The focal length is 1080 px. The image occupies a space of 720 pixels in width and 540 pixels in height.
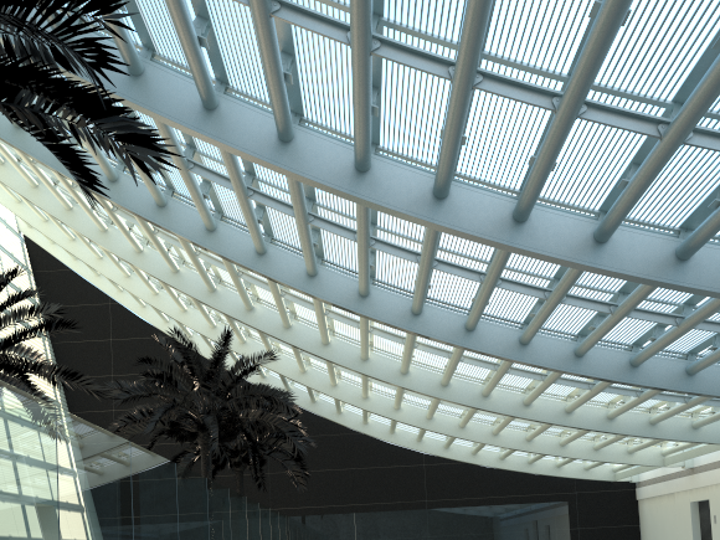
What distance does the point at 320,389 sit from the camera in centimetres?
3058

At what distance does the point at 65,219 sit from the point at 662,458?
1717 centimetres

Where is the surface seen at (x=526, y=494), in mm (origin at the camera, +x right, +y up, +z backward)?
(5712, -7607, -36241)

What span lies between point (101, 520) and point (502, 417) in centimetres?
1841

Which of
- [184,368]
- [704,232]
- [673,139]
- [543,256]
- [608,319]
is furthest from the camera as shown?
[184,368]

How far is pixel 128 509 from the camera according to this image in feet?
37.1

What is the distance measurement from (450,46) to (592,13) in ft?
6.11

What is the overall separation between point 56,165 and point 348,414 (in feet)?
62.1

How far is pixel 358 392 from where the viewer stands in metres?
30.5

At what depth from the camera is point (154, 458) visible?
512 inches

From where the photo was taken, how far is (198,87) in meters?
12.5

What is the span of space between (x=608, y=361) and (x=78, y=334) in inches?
941

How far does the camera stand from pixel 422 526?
34.7m

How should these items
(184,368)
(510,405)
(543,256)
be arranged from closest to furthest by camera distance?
1. (543,256)
2. (510,405)
3. (184,368)

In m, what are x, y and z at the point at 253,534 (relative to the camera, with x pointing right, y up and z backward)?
(-2.39, -5.88, -23.69)

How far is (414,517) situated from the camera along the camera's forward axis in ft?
114

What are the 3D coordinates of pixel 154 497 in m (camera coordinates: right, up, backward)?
(-2.48, -2.71, -12.78)

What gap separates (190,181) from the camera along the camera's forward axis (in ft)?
54.8

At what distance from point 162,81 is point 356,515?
23999mm

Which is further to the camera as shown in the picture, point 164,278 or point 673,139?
point 164,278

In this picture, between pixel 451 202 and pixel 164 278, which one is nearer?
pixel 451 202

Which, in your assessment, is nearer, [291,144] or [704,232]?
[704,232]

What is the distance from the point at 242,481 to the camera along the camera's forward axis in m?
33.4
